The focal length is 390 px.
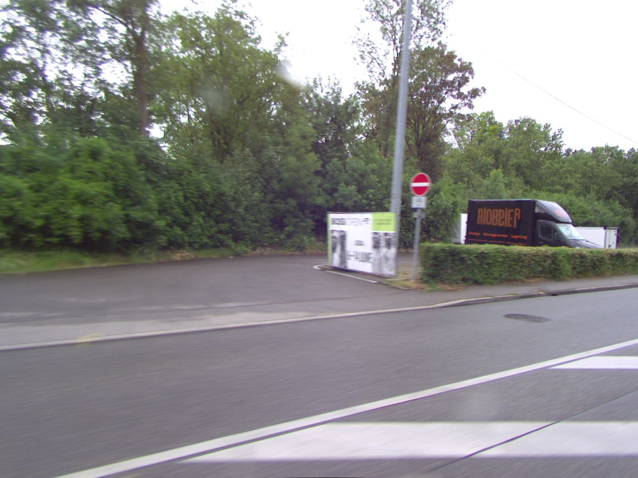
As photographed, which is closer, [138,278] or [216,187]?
[138,278]

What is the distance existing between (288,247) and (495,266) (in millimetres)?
12600

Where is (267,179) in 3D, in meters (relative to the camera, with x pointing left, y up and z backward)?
(3.07, 3.41, -23.57)

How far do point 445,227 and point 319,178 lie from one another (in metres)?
11.6

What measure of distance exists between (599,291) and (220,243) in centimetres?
1594

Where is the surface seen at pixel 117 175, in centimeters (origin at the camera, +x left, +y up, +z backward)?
(753, 230, -1488)

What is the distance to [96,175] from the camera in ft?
46.4

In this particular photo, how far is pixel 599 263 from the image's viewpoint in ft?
49.8

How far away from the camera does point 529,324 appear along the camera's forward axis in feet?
22.6

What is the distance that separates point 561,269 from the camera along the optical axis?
44.6 feet

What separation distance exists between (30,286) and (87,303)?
2.46 m

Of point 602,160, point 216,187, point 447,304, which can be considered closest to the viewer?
point 447,304

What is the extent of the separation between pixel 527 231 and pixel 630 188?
67650 millimetres

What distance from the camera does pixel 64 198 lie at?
13423 millimetres

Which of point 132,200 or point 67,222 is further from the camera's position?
point 132,200

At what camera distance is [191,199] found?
59.1 ft

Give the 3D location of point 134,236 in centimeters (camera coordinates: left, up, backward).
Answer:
(749, 10, -1617)

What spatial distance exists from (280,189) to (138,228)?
10902mm

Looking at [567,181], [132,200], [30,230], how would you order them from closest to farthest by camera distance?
[30,230], [132,200], [567,181]

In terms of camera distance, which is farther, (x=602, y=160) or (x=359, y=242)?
(x=602, y=160)

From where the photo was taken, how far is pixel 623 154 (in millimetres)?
70178

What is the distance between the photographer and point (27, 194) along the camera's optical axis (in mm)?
13042

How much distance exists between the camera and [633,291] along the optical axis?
37.1 feet
